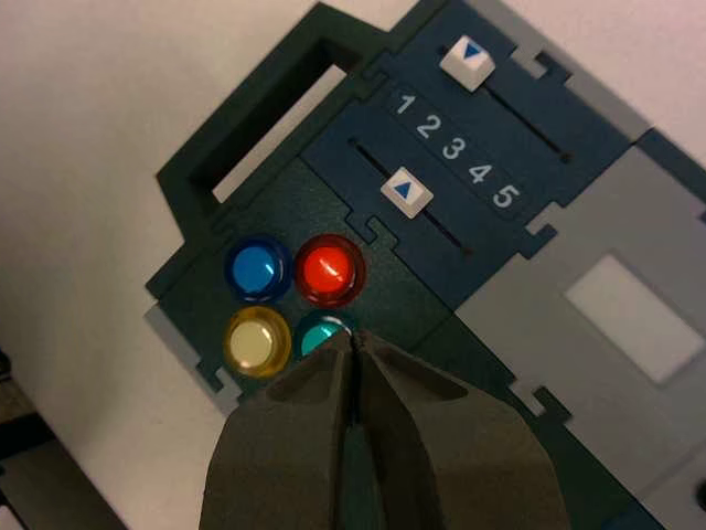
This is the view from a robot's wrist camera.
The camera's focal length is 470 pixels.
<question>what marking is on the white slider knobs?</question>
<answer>each one has a blue triangle on it.</answer>
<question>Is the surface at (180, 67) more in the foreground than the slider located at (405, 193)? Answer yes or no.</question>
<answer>no</answer>
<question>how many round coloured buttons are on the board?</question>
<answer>there are four round buttons.</answer>
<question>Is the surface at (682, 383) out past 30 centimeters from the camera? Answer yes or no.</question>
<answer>no</answer>
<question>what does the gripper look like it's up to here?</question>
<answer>it looks like it's reaching down to press a button on the board.</answer>
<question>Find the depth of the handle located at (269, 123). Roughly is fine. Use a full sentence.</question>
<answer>The distance between the lens and the handle located at (269, 123) is 24 centimeters.</answer>
